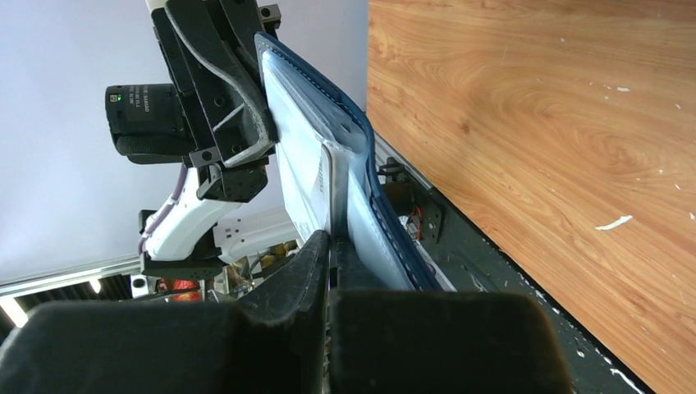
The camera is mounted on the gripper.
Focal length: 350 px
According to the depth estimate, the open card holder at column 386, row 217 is 114 mm from the camera.
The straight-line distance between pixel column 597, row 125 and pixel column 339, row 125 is 266 mm.
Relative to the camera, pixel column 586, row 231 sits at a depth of 313 mm.
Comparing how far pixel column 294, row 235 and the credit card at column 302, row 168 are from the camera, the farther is pixel column 294, row 235.
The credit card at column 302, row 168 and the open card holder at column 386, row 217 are 47 mm apart.
